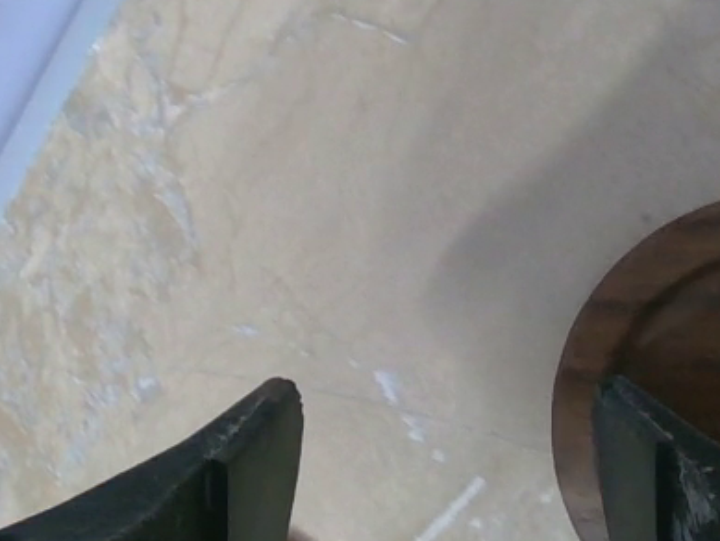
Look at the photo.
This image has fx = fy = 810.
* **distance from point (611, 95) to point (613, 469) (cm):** 7
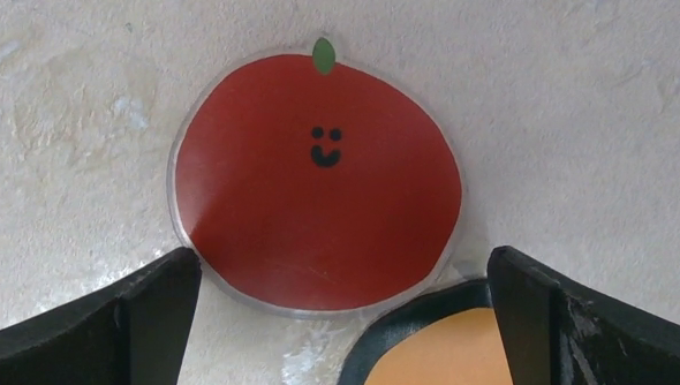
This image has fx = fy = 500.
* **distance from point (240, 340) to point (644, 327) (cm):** 12
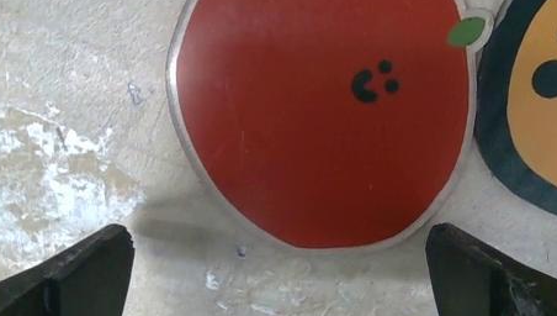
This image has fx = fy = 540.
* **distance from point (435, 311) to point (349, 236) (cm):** 4
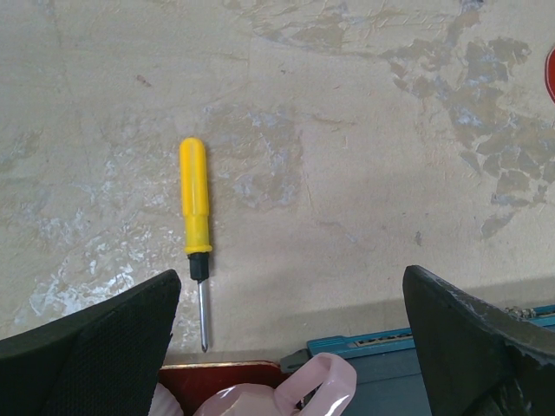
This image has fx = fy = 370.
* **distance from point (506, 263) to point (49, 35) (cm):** 39
